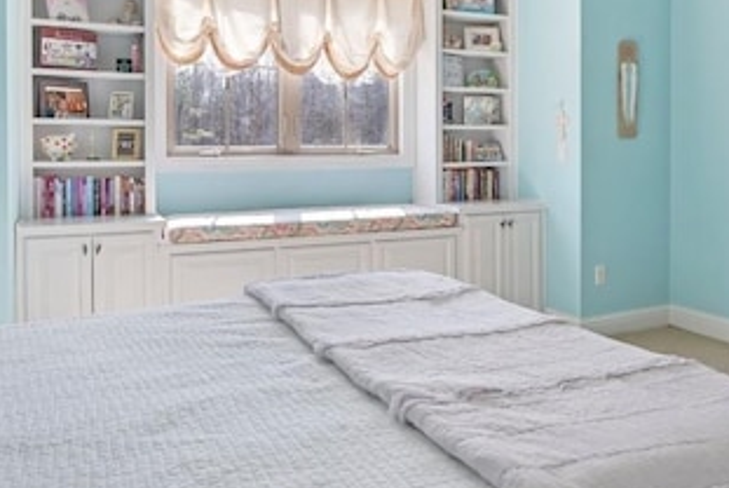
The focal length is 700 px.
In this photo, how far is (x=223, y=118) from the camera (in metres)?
4.30

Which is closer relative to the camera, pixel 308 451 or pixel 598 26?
pixel 308 451

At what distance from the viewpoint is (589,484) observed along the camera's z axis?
3.01 feet

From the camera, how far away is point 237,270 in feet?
12.3

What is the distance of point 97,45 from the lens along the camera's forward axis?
386 centimetres

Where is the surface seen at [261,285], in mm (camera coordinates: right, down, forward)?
(-306, 114, 2162)

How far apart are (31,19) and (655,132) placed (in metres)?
3.67

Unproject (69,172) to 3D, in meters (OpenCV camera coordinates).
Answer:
(-1.59, -0.41, 3.87)

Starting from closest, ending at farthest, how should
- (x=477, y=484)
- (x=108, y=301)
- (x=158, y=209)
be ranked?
(x=477, y=484)
(x=108, y=301)
(x=158, y=209)

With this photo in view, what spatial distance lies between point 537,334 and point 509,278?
2.87 meters

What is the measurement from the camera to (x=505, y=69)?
475 cm

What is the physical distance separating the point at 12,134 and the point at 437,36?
101 inches

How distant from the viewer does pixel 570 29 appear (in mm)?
4093

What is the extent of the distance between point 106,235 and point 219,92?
1237mm

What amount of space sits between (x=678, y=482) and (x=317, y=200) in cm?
372

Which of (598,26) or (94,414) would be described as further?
(598,26)

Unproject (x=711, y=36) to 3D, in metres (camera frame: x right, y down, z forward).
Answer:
(2.11, -1.26, 3.99)

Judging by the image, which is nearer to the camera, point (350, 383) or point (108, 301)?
point (350, 383)

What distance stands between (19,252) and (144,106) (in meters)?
1.06

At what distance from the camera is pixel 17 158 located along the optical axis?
3499mm

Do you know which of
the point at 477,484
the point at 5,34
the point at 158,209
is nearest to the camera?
the point at 477,484

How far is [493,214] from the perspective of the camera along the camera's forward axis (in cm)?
433

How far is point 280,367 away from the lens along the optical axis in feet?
4.88
